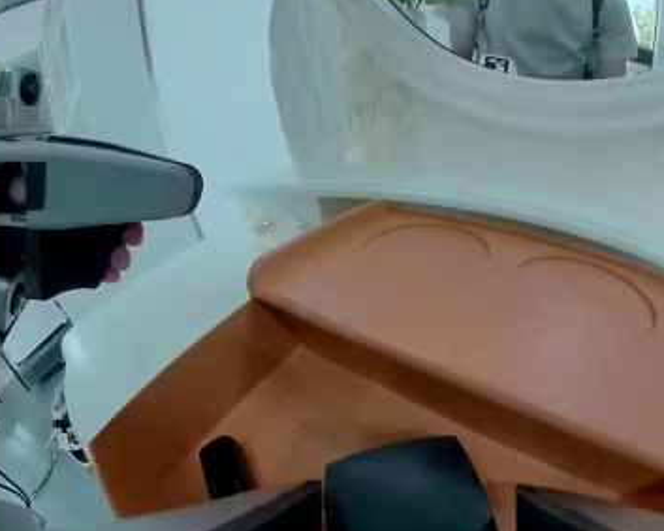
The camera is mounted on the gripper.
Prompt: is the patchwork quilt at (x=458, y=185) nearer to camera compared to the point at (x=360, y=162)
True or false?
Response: I can't tell, because I don't see any patchwork quilt.

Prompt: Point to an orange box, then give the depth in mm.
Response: (x=484, y=304), 121 mm

